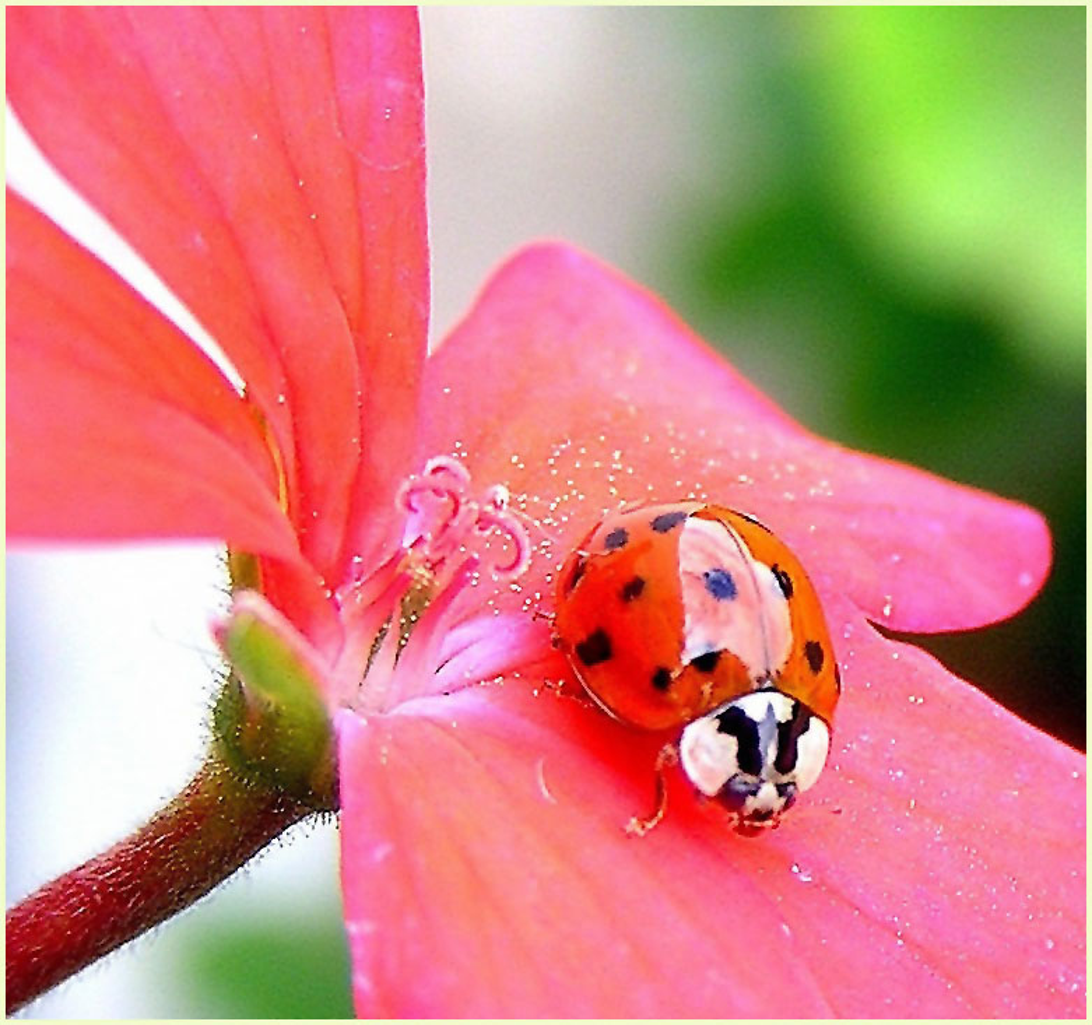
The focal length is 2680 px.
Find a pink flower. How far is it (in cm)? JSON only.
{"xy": [485, 546], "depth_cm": 5.5}
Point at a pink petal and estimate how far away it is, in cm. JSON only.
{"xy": [702, 897], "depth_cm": 4.7}
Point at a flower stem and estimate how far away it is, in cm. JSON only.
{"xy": [141, 877], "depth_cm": 5.1}
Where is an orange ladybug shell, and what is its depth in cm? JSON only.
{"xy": [690, 614], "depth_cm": 5.0}
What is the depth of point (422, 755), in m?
0.047
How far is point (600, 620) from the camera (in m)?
0.051
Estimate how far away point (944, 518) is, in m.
0.061
